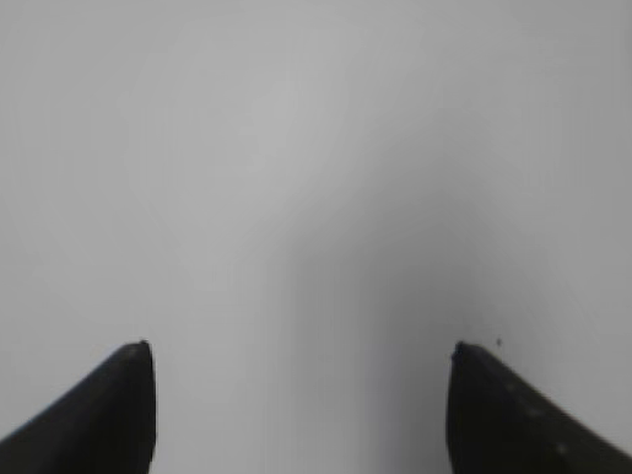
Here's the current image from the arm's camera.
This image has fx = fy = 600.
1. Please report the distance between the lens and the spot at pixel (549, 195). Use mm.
317 millimeters
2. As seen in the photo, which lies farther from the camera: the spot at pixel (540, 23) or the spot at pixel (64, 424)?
The spot at pixel (540, 23)
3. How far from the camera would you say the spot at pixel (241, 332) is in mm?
337 millimeters
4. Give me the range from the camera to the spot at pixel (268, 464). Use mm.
344 millimeters
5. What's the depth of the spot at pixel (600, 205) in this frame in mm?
316 millimeters
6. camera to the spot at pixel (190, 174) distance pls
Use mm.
329 millimeters
